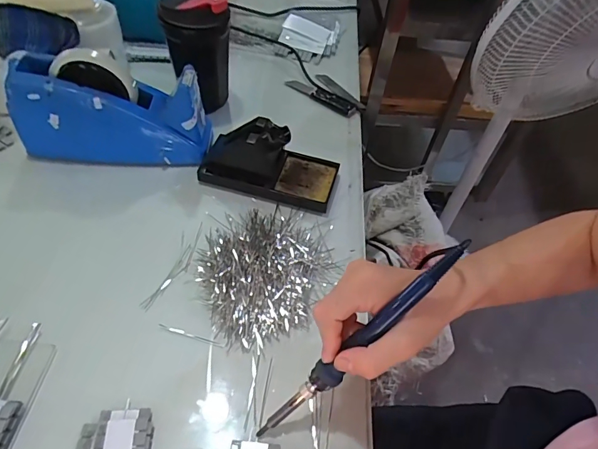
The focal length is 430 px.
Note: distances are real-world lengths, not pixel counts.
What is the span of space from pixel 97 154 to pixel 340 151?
29.8 cm

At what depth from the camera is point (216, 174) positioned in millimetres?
511

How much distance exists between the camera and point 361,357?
0.306 metres

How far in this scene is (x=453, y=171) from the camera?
4.839ft

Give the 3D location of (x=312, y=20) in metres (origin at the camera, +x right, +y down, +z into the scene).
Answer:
(0.024, -0.365, 0.776)

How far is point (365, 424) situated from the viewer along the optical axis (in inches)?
14.26

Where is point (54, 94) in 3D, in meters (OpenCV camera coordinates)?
(-0.262, -0.139, 0.470)

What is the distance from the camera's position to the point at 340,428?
373 millimetres

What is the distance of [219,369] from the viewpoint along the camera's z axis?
386 millimetres

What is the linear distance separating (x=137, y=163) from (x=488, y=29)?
53.3cm

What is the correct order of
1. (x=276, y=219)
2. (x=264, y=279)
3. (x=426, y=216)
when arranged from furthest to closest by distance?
(x=426, y=216)
(x=276, y=219)
(x=264, y=279)

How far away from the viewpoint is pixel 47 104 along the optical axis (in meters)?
0.476

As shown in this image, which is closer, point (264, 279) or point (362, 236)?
point (264, 279)

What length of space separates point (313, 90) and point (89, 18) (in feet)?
1.046

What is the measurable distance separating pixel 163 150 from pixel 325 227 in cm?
21.7

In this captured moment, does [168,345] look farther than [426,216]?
No

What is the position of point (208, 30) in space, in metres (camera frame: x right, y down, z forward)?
(-0.107, -0.232, 0.521)

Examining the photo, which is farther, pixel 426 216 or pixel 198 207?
pixel 426 216

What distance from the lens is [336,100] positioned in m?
0.649

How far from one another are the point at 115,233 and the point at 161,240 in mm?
51

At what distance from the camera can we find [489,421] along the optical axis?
50.6 centimetres

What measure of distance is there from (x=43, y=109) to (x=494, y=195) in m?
1.588

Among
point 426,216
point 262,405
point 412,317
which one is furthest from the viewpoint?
point 426,216
